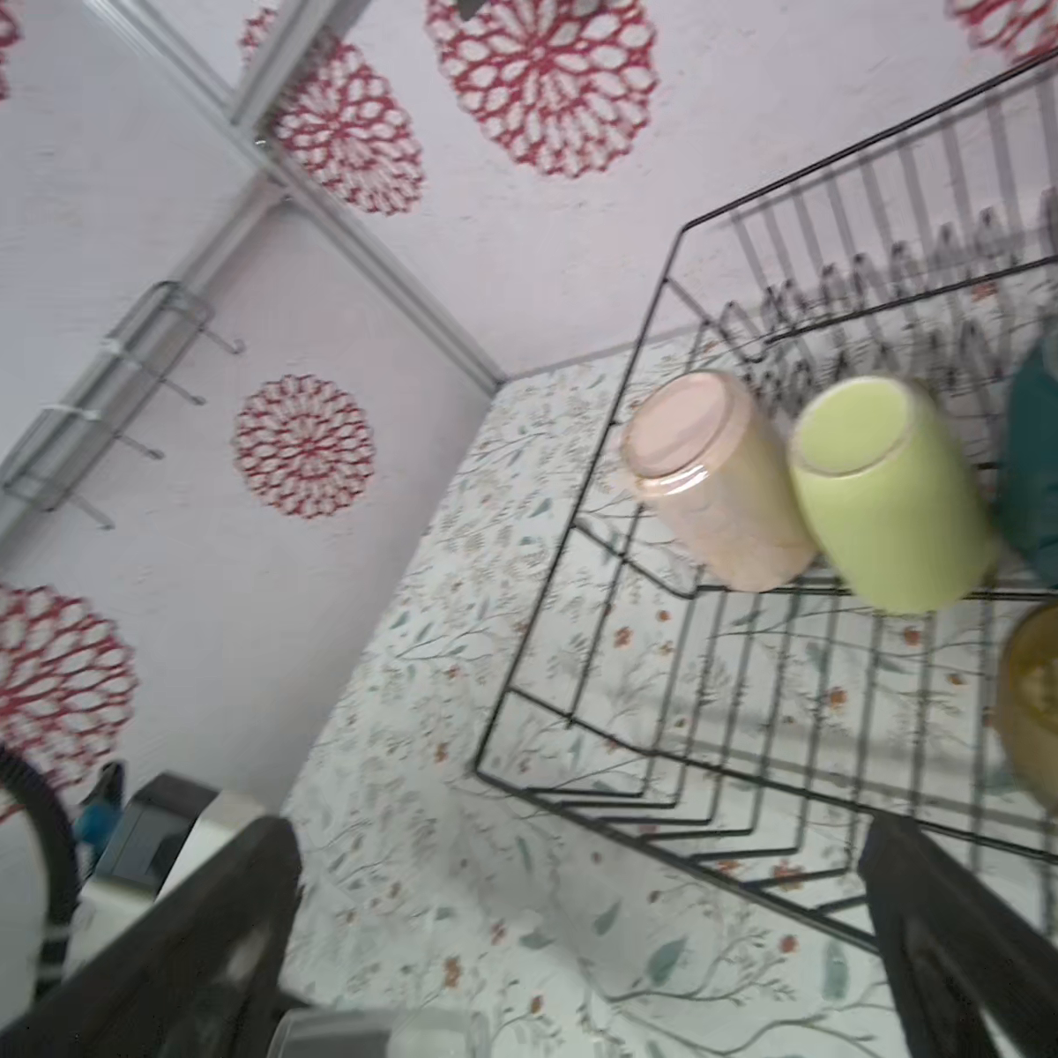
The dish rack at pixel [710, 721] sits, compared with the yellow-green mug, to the left in the photo.
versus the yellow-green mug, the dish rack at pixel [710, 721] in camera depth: farther
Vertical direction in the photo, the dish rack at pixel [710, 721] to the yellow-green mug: up.
